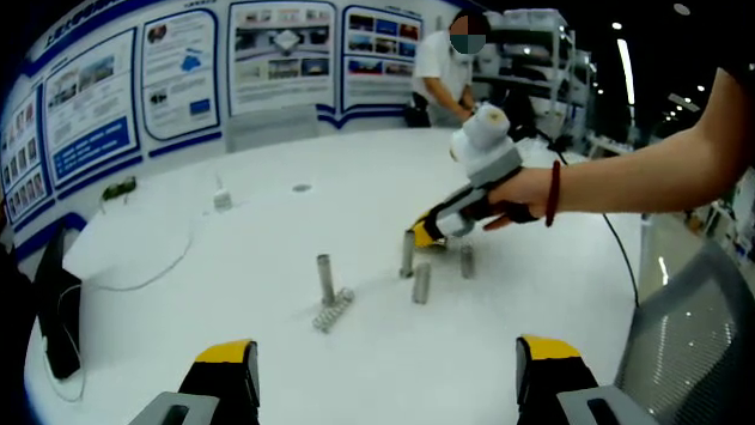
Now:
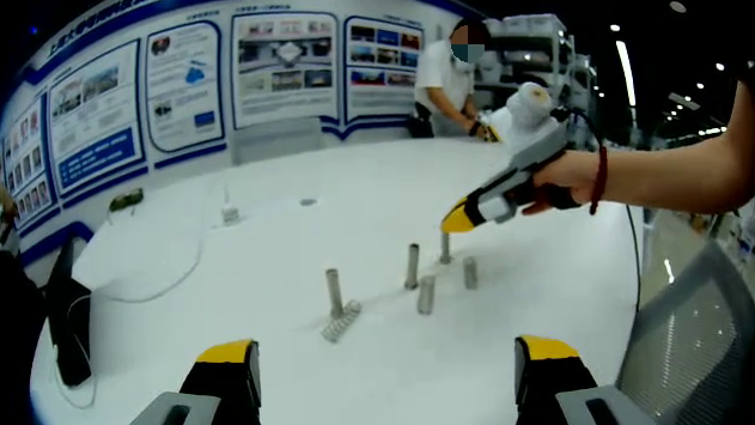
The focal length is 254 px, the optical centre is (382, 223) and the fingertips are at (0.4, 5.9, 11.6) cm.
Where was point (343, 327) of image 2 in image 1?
[335, 316]
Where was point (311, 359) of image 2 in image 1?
[305, 350]
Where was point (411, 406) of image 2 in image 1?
[406, 400]
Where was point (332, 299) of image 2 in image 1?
[323, 287]
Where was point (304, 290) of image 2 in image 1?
[295, 277]
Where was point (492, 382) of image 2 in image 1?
[490, 377]
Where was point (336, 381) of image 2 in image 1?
[328, 373]
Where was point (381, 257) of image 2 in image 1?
[375, 244]
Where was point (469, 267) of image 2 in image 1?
[466, 256]
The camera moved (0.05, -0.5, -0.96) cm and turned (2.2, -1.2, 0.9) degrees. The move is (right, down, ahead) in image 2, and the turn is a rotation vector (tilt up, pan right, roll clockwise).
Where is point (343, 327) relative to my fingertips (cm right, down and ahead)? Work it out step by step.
Match in image 1: (335, 316)
Lens distortion: small
Corrected for the turn = (335, 316) rotated by (-2.2, 1.2, -0.9) degrees = (341, 328)
Disparity in x = 341 - 343 = -2 px, too small to triangulate
Depth by eye ≈ 24.1 cm
Right of the camera ≈ -4.0 cm
Down from the camera ≈ 10.7 cm
From the fingertips = (right, down, depth) - fingertips = (-4.0, 10.7, 24.1) - (0.4, 5.9, 11.6) = (-4.4, 4.8, 12.5) cm
If I closed now, would that point be between the fingertips? no
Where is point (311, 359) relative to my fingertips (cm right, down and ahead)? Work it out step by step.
Match in image 1: (305, 350)
Lens distortion: too large to triangulate
Depth by eye ≈ 20.5 cm
Right of the camera ≈ -6.6 cm
Down from the camera ≈ 12.7 cm
From the fingertips = (right, down, depth) - fingertips = (-6.6, 12.7, 20.5) - (0.4, 5.9, 11.6) = (-7.0, 6.8, 8.9) cm
If I closed now, would that point be between the fingertips? no
